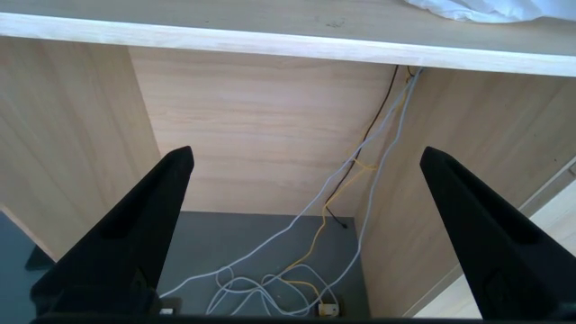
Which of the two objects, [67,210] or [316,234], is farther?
[316,234]

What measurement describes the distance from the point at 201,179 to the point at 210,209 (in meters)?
0.178

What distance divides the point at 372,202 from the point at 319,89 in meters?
0.446

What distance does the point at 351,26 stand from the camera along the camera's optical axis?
10.70 inches

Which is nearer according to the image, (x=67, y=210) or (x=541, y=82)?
(x=541, y=82)

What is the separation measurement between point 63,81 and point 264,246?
2.622ft

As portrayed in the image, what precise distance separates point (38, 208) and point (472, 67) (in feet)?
2.122

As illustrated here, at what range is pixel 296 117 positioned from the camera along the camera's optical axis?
86.8 cm

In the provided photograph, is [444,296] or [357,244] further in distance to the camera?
[357,244]

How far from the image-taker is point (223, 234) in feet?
3.741

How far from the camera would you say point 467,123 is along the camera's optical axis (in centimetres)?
56.9

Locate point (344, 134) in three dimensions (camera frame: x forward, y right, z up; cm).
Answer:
(91.3, 17.2, 11.8)

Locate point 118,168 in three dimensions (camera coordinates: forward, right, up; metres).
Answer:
(0.720, -0.406, 0.012)

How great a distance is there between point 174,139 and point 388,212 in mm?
690

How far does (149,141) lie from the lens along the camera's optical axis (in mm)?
872

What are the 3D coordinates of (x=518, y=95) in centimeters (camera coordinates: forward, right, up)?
(46.1, 35.6, 12.1)

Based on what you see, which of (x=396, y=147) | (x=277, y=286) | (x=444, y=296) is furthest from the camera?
(x=277, y=286)

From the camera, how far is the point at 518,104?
0.461 metres

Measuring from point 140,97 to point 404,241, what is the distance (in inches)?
31.67

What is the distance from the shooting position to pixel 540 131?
42.6 cm

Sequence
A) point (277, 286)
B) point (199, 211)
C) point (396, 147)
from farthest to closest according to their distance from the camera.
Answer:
point (199, 211), point (277, 286), point (396, 147)

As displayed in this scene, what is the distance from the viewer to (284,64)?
2.461 feet

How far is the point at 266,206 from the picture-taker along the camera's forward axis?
3.871 ft
